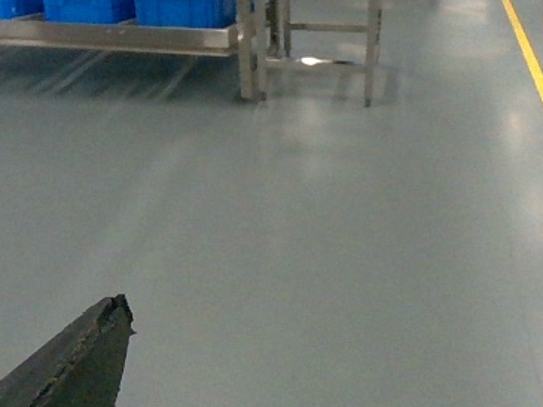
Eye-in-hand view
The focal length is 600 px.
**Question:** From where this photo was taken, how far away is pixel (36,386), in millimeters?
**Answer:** about 79 mm

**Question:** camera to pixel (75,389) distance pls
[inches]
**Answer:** about 3.3 in

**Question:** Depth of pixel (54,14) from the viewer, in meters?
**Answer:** about 2.516 m

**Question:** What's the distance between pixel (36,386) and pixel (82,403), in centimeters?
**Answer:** about 0.9 cm

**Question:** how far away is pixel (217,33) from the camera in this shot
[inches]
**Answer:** about 92.6 in

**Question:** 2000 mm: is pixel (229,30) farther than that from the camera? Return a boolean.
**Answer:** true

